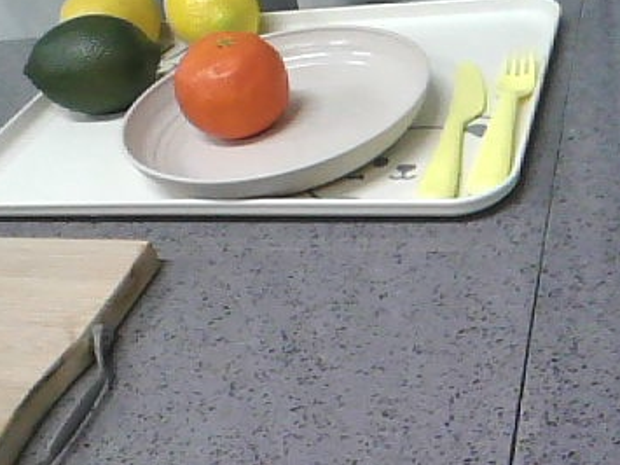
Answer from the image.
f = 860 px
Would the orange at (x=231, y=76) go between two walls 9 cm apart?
Yes.
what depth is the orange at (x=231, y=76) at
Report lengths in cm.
About 52.2 cm.
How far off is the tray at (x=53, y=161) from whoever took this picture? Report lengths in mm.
About 586 mm.
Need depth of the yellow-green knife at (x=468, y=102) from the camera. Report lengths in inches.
About 21.6 in.
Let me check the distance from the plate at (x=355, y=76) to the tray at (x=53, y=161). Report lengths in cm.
About 21.5 cm.
